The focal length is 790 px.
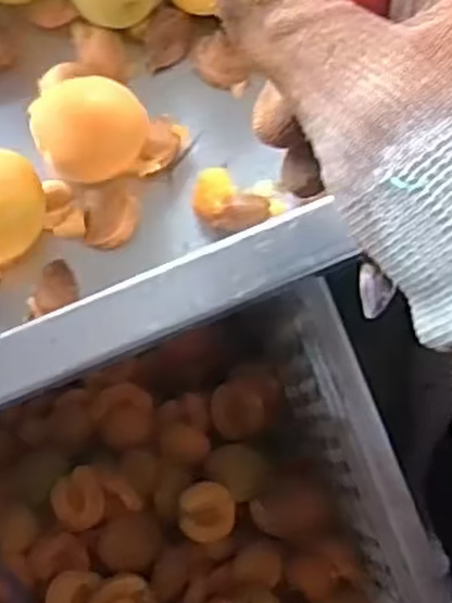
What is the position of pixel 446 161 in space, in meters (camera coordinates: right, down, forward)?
(0.048, -0.031, 0.183)

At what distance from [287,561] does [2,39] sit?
1.421ft

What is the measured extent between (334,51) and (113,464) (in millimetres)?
487

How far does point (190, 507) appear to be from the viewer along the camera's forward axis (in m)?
0.580

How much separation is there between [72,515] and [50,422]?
0.339 ft

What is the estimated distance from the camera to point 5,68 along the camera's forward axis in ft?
1.260

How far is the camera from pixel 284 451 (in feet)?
2.089

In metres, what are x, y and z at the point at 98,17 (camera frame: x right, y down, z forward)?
(-0.060, -0.131, 0.369)

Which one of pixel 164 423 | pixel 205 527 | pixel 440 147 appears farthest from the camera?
pixel 164 423

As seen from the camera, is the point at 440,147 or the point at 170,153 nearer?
the point at 440,147

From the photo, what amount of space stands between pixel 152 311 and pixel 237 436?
344 millimetres

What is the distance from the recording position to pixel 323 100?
191 mm

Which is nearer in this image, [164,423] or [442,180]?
[442,180]

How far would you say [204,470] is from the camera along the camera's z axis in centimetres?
62.1

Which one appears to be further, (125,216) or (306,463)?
(306,463)

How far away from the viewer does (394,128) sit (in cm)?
18.3

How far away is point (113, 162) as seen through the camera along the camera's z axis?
1.163 feet

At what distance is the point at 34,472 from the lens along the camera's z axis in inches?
24.63

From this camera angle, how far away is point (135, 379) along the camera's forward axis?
67.7cm

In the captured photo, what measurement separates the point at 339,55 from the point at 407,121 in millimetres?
23

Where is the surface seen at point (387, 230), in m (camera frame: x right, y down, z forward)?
(0.037, -0.016, 0.192)

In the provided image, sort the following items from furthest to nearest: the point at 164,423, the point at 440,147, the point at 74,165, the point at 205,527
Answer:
the point at 164,423 → the point at 205,527 → the point at 74,165 → the point at 440,147

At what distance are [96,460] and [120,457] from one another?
0.020 m
